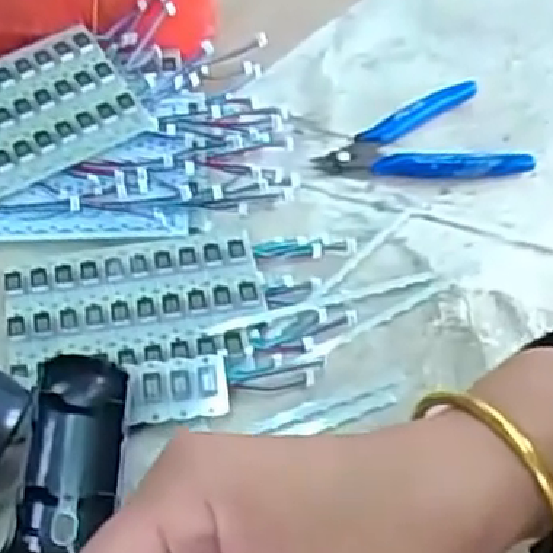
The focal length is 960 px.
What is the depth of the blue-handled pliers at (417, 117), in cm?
55.6
